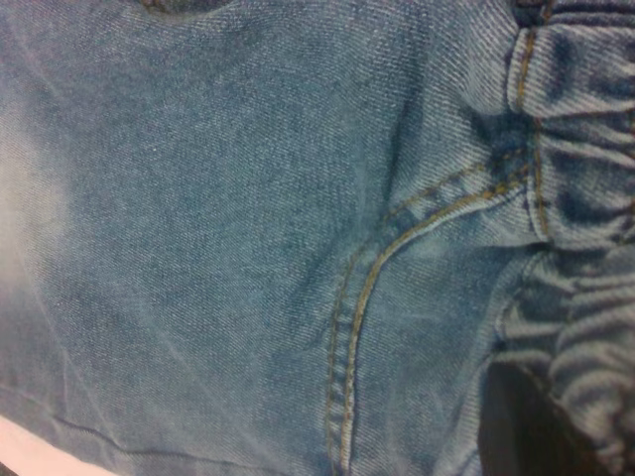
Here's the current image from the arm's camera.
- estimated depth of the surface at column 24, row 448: 11.9 in
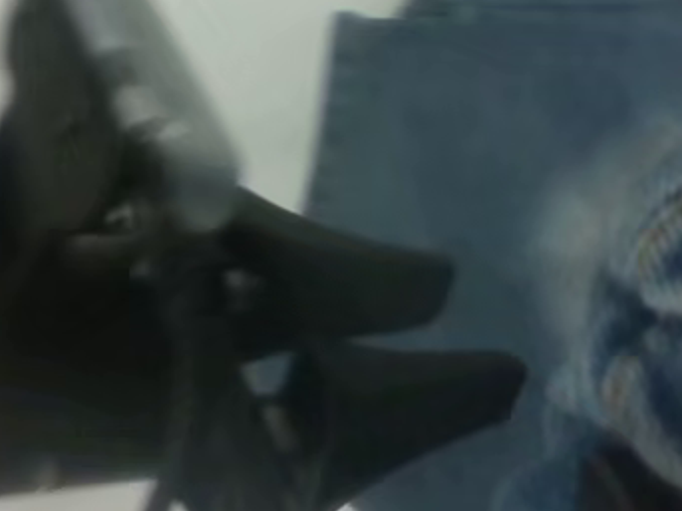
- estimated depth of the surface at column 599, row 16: 15.8 in
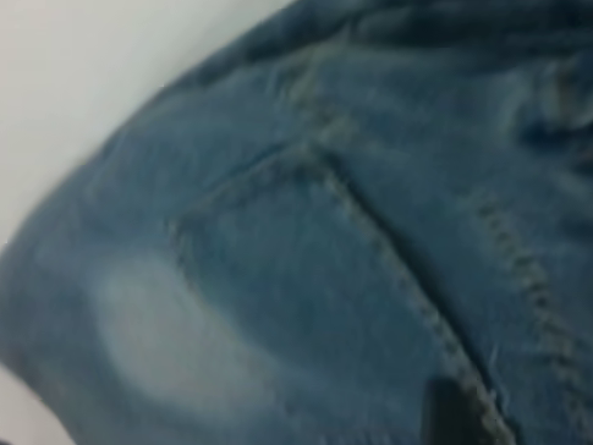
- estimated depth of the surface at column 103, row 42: 11.0 in
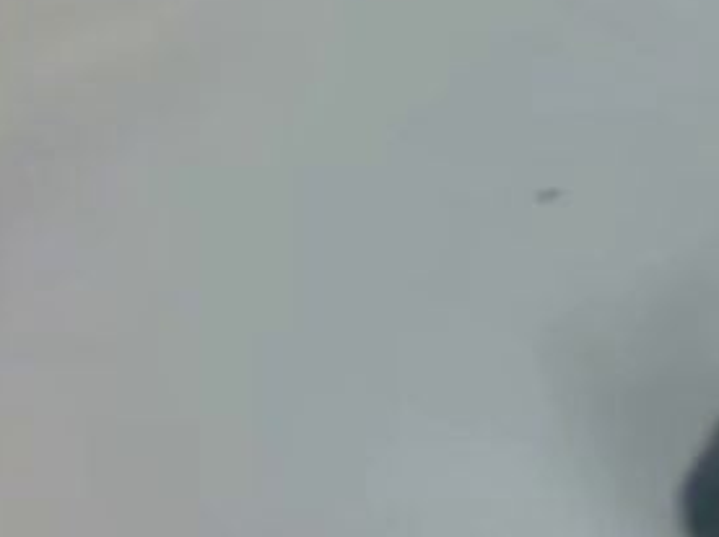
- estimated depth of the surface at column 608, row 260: 12.0 in
